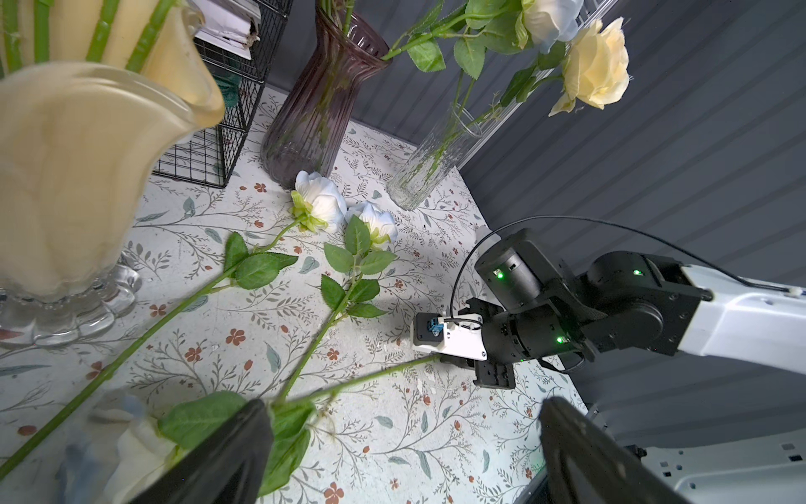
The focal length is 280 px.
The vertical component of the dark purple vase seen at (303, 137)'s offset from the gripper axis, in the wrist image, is 5 cm up.
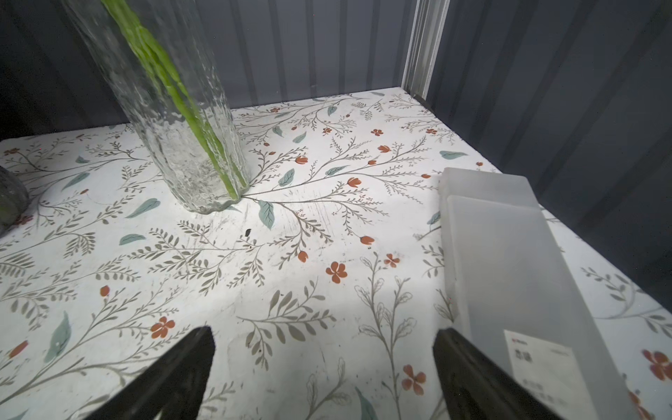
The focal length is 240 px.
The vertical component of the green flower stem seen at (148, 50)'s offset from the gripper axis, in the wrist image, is 10 cm up.
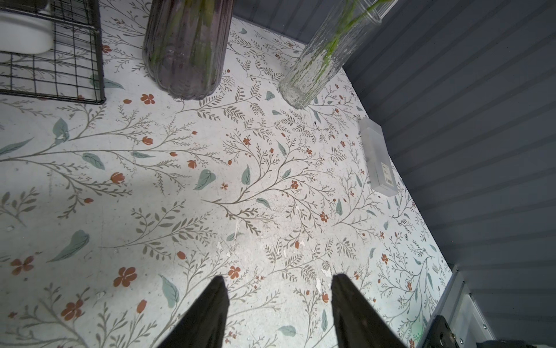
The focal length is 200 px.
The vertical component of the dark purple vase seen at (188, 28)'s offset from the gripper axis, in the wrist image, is 13 cm up.
